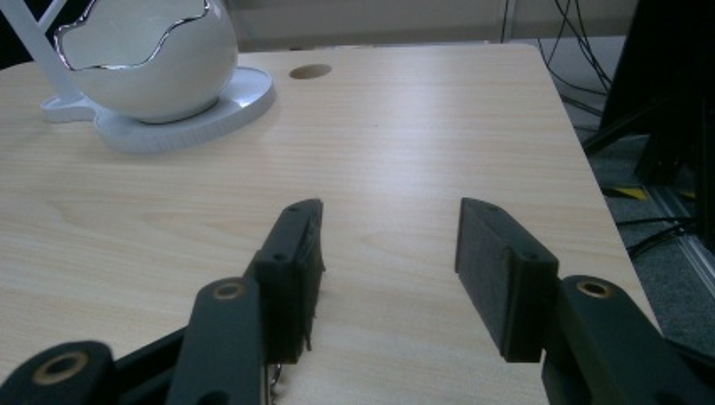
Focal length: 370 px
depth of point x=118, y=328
168 mm
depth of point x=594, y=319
60 mm
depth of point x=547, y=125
267 mm
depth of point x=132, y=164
291 mm
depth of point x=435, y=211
205 mm
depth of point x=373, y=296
166 mm
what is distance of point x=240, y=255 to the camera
196 mm
